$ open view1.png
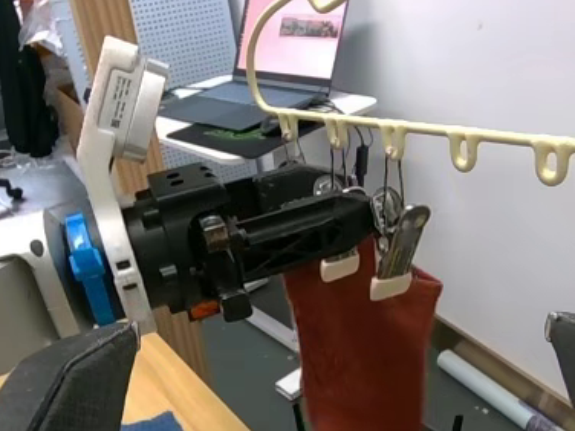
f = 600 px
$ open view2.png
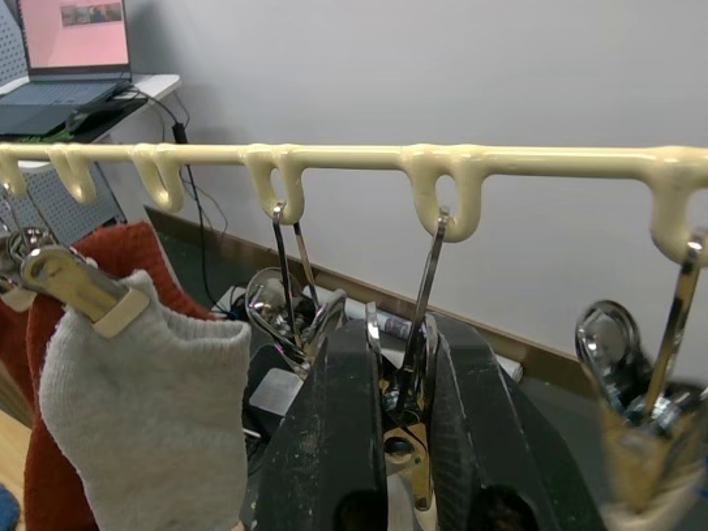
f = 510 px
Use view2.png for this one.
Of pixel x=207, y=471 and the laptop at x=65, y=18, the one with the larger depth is the laptop at x=65, y=18.
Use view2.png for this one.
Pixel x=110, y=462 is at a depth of 194 mm.
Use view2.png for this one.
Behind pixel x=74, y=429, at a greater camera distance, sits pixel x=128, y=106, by 796 mm.
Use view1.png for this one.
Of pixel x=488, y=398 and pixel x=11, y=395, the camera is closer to pixel x=11, y=395.
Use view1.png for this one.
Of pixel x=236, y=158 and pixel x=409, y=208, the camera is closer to pixel x=409, y=208.
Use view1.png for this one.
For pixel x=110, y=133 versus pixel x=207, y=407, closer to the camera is pixel x=110, y=133.
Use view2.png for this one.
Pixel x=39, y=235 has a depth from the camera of 177 mm.
